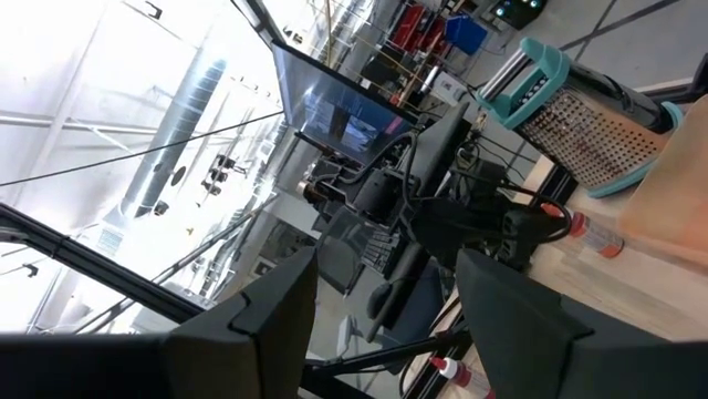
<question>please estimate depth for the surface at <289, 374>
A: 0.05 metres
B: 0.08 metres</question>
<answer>B</answer>
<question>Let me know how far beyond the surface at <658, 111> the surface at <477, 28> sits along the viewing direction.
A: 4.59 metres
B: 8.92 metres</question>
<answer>A</answer>
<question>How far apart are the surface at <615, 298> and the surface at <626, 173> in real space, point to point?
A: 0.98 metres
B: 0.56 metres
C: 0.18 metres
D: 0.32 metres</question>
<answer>C</answer>
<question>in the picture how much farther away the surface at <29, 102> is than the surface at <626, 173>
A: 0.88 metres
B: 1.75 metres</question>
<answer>B</answer>
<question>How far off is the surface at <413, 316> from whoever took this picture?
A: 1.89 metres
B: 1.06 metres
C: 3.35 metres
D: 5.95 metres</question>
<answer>B</answer>
